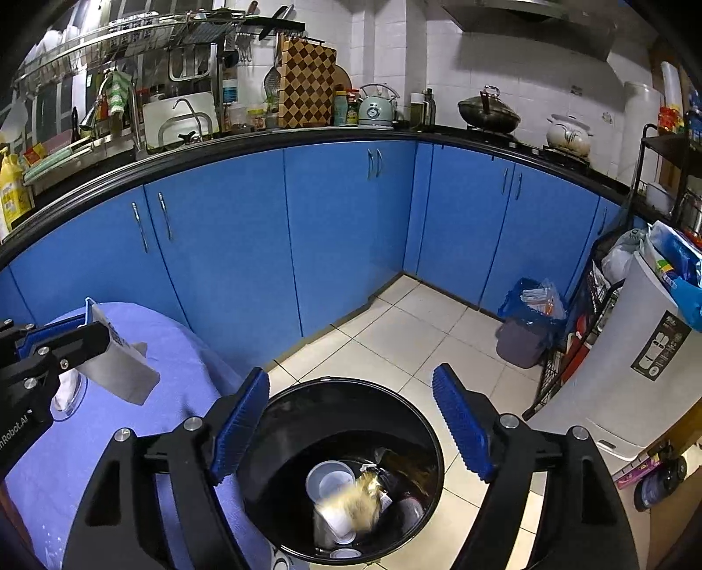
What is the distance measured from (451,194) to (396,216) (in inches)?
10.70

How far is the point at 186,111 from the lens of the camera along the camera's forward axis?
661mm

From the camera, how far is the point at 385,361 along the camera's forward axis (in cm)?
100.5

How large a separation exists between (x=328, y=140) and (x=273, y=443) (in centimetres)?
76.7

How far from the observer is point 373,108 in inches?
43.59

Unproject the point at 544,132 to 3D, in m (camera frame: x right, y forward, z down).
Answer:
(1.038, 0.950, -0.886)

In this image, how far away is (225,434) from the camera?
0.069 meters

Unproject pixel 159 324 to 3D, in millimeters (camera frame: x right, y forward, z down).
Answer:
(-249, 287, 34)

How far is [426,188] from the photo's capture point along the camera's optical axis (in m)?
1.133

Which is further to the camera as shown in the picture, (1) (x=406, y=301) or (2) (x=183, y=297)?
(1) (x=406, y=301)

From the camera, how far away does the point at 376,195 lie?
3.188 feet

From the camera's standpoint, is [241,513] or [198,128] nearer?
[241,513]

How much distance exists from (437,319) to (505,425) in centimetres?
119.1

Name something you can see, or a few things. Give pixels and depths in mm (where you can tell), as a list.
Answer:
- carton (119, 364)
- blurred golden wrapper (356, 500)
- black bin (281, 404): 297 mm

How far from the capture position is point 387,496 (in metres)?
0.353

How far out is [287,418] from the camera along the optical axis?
1.045ft

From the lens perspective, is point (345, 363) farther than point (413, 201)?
No

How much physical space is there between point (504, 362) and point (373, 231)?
780 millimetres
